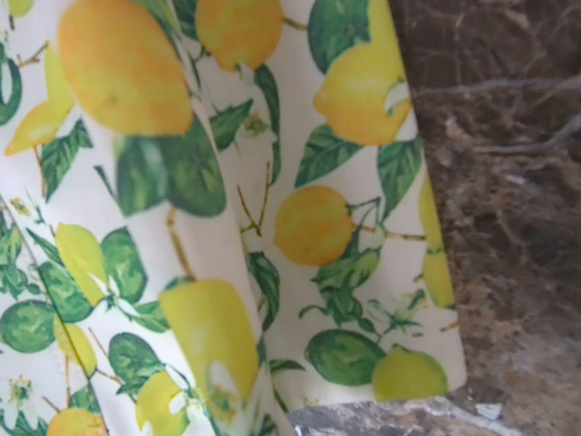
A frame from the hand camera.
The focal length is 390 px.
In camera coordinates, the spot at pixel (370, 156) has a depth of 107 mm.
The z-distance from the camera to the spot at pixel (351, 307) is 115 mm.
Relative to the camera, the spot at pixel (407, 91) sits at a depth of 104 mm.
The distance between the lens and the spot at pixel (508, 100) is 101 mm.
